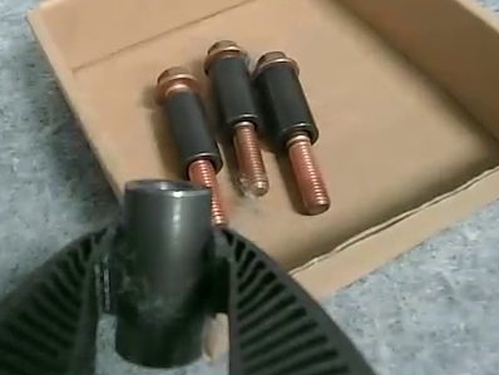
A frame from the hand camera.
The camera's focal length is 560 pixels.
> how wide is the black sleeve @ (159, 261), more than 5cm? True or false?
false
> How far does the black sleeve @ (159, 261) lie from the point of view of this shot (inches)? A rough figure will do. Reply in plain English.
From the viewpoint of this photo, the black sleeve @ (159, 261) is 4in away.
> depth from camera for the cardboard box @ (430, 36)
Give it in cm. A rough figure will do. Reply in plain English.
The camera is separated from the cardboard box @ (430, 36) by 24cm.
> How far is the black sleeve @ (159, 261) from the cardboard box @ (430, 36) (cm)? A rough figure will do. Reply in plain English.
In the real scene, the black sleeve @ (159, 261) and the cardboard box @ (430, 36) are separated by 18cm, point to point.
